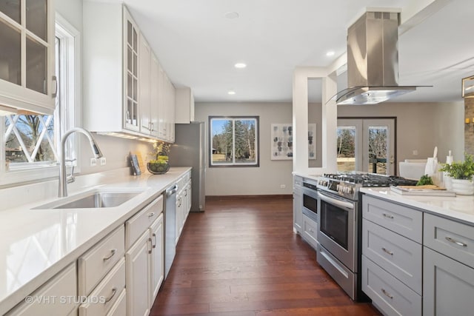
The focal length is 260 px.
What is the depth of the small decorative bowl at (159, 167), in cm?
370.3
